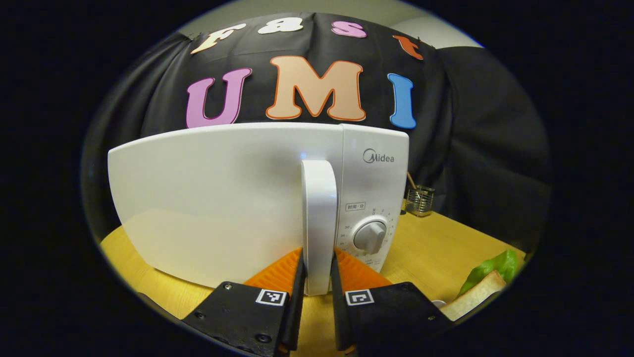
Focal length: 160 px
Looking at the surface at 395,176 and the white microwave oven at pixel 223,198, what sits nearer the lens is the white microwave oven at pixel 223,198.
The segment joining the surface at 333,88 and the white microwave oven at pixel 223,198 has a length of 53.1 centimetres.
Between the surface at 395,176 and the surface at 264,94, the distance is 51.2 centimetres.
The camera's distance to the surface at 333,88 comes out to 45.9 centimetres.
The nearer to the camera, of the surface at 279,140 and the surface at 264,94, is the surface at 279,140.
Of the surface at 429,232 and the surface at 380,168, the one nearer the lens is the surface at 380,168.
